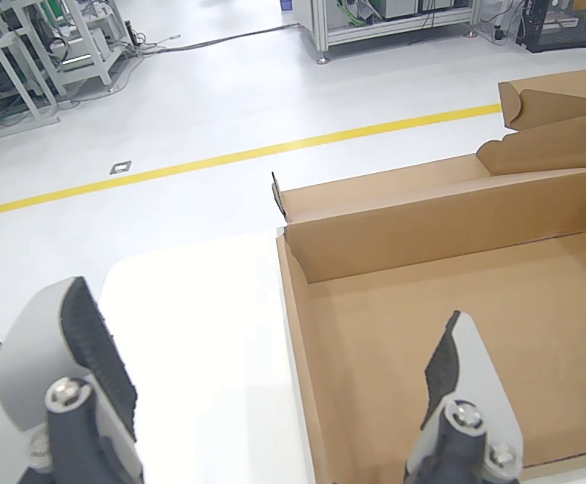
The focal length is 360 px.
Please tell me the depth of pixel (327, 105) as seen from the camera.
2.19m
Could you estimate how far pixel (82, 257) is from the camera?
1.44m
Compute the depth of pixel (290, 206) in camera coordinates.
0.55m
